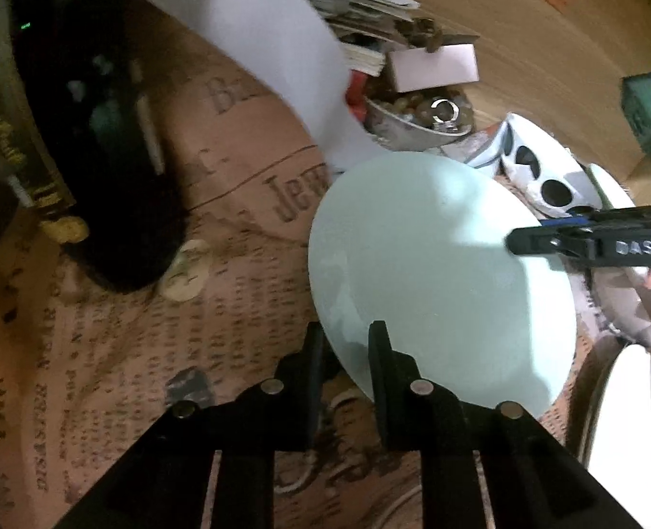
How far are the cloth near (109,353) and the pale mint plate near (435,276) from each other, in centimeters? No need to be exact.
Looks like 18 centimeters.
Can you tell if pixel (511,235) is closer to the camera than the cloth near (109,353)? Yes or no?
No
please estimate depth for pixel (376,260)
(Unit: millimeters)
Depth: 156 millimeters.
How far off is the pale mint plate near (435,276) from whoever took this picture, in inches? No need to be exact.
It's roughly 6 inches from the lens.
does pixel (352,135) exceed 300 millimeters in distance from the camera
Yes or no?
No
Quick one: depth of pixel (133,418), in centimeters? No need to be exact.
Approximately 9 centimeters.
